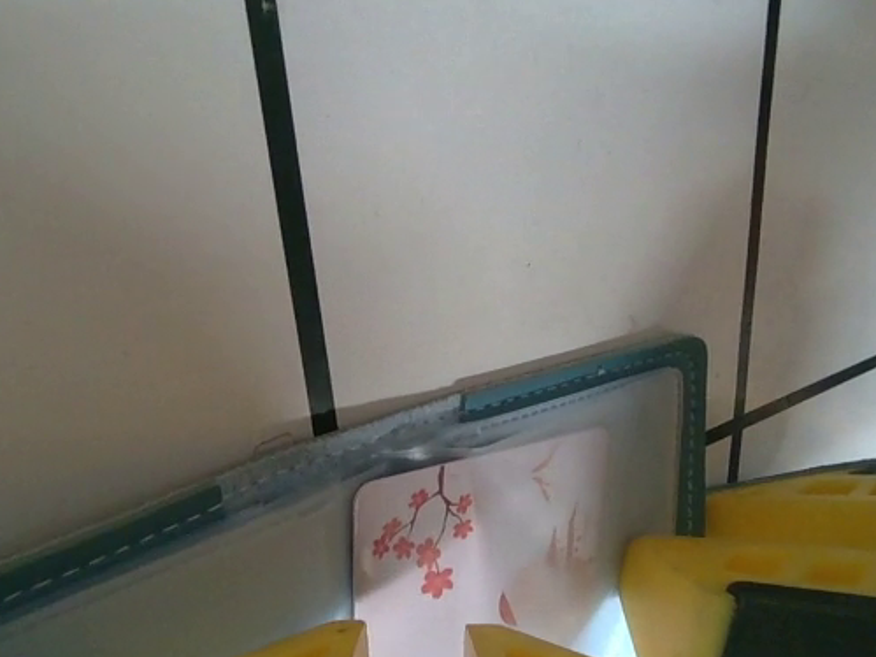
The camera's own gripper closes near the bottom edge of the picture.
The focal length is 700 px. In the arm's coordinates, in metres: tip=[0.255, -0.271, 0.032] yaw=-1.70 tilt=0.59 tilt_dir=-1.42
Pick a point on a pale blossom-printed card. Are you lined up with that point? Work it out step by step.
Pale blossom-printed card: at (488, 540)
Going straight down, the gripper lands at: (351, 592)
Gap right in the picture ≈ 0.026 m
Gap up in the picture ≈ 0.001 m
Picture right, in the arm's axes = (cos(yaw), sin(yaw)) = (cos(-1.70), sin(-1.70)) = (-0.129, -0.992)
Picture up, in the arm's axes = (-sin(yaw), cos(yaw)) = (0.992, -0.129)
Move = gap right × picture right + gap up × picture up = 0.026 × (-0.129, -0.992) + 0.001 × (0.992, -0.129) = (-0.002, -0.026) m
New position = tip + move = (0.255, -0.271) + (-0.002, -0.026) = (0.253, -0.297) m
Length of the move = √((-0.002)² + (-0.026)²) = 0.026 m
Lined up (within 0.02 m)? 0.026 ≥ 0.02, so no
